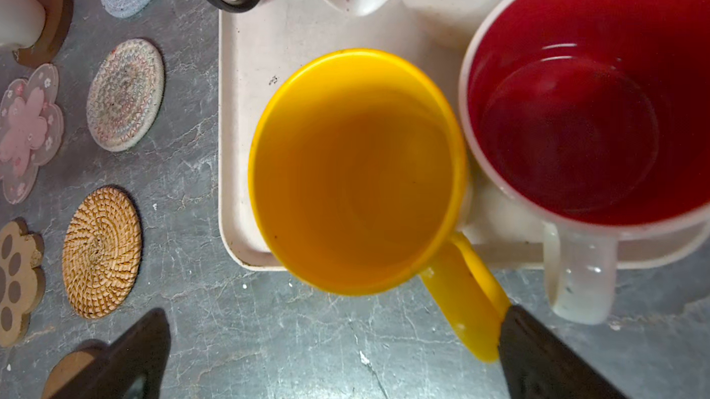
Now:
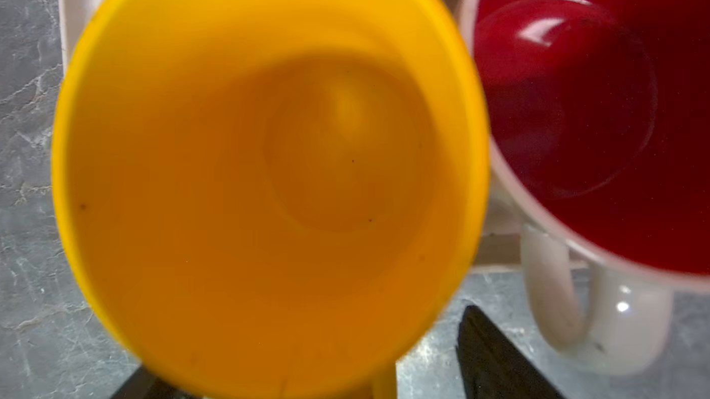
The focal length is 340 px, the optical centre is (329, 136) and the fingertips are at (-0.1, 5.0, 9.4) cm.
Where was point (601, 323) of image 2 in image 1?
[567, 269]
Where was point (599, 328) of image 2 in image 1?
[566, 272]
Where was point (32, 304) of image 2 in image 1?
[183, 281]
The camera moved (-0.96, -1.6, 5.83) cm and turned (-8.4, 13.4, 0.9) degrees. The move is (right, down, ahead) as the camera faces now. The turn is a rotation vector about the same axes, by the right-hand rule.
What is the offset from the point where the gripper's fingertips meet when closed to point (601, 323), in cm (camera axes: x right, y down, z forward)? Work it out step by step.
Match in image 1: (567, 269)
Lens distortion: small
Without the rotation = (567, 269) rotated by (8.4, -13.4, -0.9) degrees = (458, 200)
Disparity in x = 458 - 601 = -143 px
Pixels from centre = 458 - 329 = 129 px
Depth = (focal length * move right - pixels from centre * move ahead) / disparity = (340 * (-0.96) - 129 * 5.83) / (-143) = (-326.4 - 752.07) / (-143) = -1078.47 / (-143) = 7.5 cm
Right of the camera ≈ 6.1 cm
Down from the camera ≈ 3.9 cm
Offset = (right, down, depth) - fingertips = (6.1, 3.9, 7.5) - (-0.1, 5.0, 9.4) = (6.2, -1.1, -1.9) cm
Between the fingers? no
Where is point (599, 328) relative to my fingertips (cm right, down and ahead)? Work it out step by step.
Match in image 1: (566, 272)
Lens distortion: small
Without the rotation = (566, 272) rotated by (8.4, -13.4, -0.9) degrees = (457, 202)
Disparity in x = 457 - 599 = -142 px
Pixels from centre = 457 - 329 = 128 px
Depth = (focal length * move right - pixels from centre * move ahead) / disparity = (340 * (-0.96) - 128 * 5.83) / (-142) = (-326.4 - 746.24) / (-142) = -1072.64 / (-142) = 7.6 cm
Right of the camera ≈ 6.0 cm
Down from the camera ≈ 4.0 cm
Offset = (right, down, depth) - fingertips = (6.0, 4.0, 7.6) - (-0.1, 5.0, 9.4) = (6.1, -1.0, -1.8) cm
Between the fingers? no
